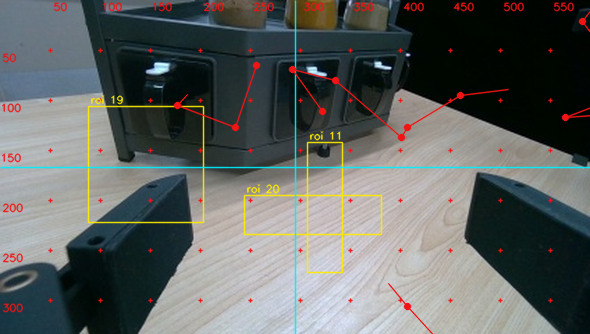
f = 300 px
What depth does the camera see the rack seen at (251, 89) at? 27.7 cm
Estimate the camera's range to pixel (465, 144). 53.3 cm
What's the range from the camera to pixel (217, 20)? 30.2 cm
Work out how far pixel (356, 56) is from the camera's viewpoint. 34.8 cm
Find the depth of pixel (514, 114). 78.4 cm
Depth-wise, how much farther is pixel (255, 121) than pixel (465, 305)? 6.6 cm
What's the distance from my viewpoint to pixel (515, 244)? 8.9 cm
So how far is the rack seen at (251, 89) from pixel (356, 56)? 14.4 cm
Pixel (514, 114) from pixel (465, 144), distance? 38.1 cm
